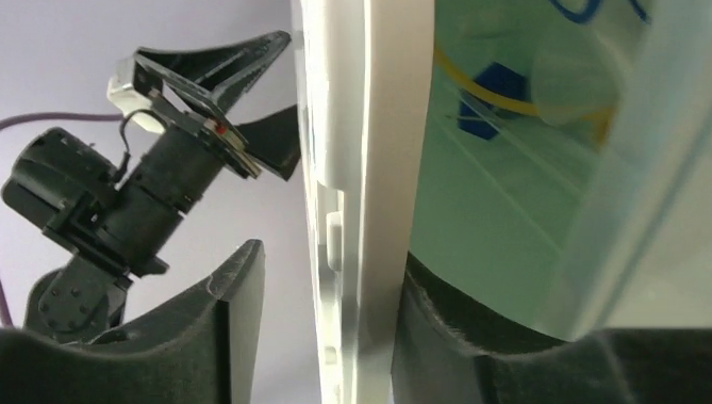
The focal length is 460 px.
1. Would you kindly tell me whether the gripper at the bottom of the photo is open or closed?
It is partly open, with its fingers on either side of a pale edge.
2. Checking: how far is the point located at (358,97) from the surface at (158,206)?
about 11.8 in
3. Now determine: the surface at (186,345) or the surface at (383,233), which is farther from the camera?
the surface at (383,233)
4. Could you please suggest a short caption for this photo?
Robot gripper at a pale container edge
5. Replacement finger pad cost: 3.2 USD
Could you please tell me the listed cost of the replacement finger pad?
The replacement finger pad costs 3.2 USD.
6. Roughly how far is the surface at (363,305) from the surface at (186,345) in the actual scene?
about 2.2 in
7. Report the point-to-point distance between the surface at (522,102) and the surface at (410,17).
about 10.0 in
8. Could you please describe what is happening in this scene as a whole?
A wrist camera looks past two dark gripper fingers on either side of the pale edge of what seems to be a clear container or drawer. Another black robot arm with its own gripper is at the left, against a plain light background. Behind the clear panel on the right are some blurry blue and yellow items.
